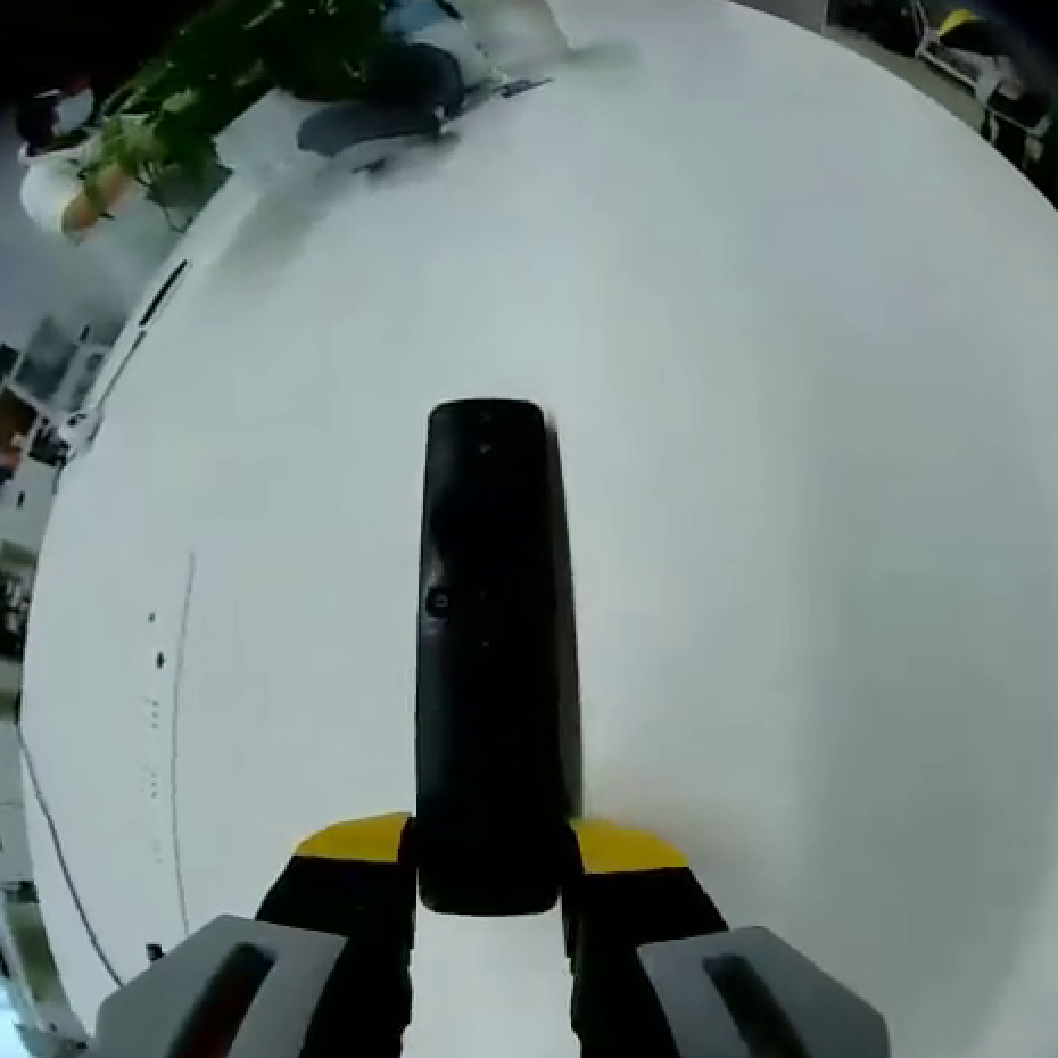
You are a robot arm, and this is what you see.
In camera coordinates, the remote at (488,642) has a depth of twelve centimetres.
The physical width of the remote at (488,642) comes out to four centimetres.
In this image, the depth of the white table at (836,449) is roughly twelve centimetres.
